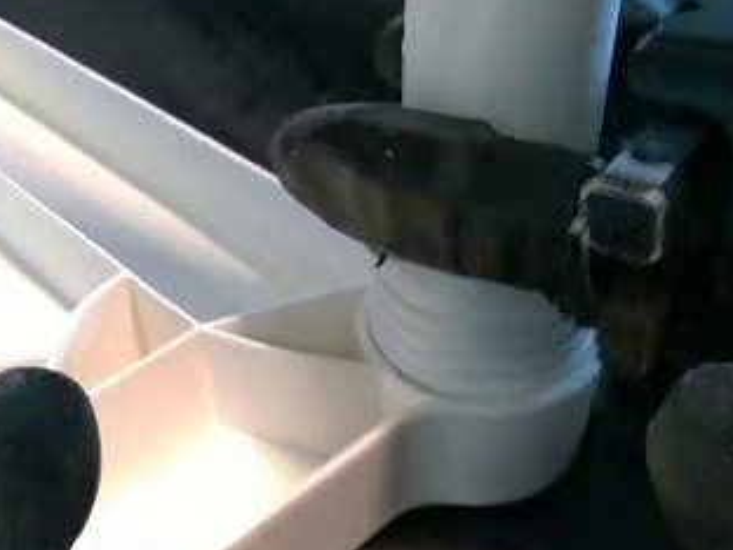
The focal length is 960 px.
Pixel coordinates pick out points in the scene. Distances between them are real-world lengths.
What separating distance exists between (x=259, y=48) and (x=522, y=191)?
0.865 ft

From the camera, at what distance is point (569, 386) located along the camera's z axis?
0.649 feet

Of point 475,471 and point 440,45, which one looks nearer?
point 440,45

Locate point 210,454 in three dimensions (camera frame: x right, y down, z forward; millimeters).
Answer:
(-36, 41, 212)

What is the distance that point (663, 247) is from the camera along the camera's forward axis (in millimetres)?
131

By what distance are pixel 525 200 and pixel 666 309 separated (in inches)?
1.08

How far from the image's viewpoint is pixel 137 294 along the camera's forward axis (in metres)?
0.221

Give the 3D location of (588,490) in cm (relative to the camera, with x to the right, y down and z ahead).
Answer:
(5.2, 5.1, 22.4)

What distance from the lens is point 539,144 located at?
158 millimetres

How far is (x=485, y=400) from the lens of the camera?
193 millimetres

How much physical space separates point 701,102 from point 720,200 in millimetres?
14

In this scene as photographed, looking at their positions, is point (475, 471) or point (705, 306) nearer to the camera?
point (705, 306)

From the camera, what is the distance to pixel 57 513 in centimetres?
8.6

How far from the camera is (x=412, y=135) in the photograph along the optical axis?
16.2 cm

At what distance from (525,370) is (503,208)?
1.93 inches

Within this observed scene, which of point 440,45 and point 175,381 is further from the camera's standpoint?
point 175,381

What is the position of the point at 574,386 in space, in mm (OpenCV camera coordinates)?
(43, 23, 198)

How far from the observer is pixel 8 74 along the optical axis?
1.096ft

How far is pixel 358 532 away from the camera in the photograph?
0.668 ft

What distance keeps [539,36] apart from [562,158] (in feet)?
0.064

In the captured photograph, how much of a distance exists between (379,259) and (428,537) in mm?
65
